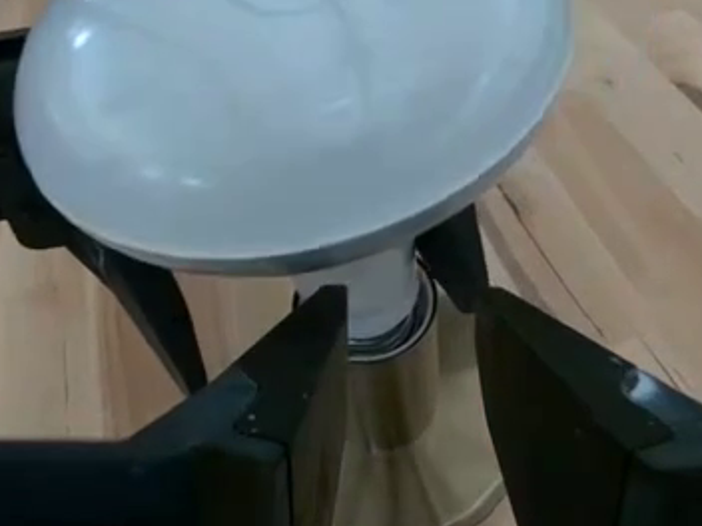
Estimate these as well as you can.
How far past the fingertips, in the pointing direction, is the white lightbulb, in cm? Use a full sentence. Counting only the direction the gripper points, the white lightbulb is ahead of the jaw tips by 1.2 centimeters.
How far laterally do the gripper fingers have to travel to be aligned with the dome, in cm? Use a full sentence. To be in line with the dome, the fingertips should slide 3.4 centimeters left.
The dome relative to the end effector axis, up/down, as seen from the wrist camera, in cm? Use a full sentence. In the eye-in-hand camera, the up/down gap between the gripper's aim and the dome is 1.4 centimeters up.
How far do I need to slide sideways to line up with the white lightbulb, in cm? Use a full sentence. The horizontal offset in the image from the tool tip to the white lightbulb is 2.1 centimeters left.
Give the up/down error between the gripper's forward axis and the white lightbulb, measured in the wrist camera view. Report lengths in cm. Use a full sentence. To bring the jaws onto the white lightbulb vertically in the wrist view, the gripper should travel 4.1 centimeters up.
